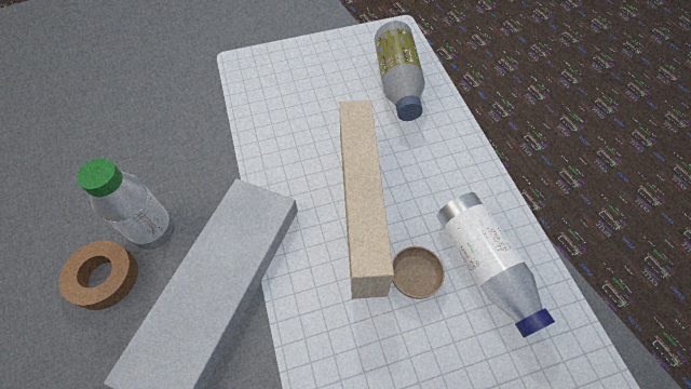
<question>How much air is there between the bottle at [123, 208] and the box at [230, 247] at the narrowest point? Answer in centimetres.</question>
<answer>4.0cm</answer>
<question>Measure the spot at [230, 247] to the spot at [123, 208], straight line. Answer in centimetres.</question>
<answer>9.7cm</answer>
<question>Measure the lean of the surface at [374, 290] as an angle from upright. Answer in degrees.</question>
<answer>0 deg</answer>
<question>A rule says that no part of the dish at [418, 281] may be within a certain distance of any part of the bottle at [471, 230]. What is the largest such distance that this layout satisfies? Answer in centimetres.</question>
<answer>2.0cm</answer>
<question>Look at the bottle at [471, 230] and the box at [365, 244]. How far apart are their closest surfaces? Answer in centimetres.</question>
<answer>5.7cm</answer>
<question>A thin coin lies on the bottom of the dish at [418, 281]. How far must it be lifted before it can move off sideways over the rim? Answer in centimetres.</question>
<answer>1.3cm</answer>
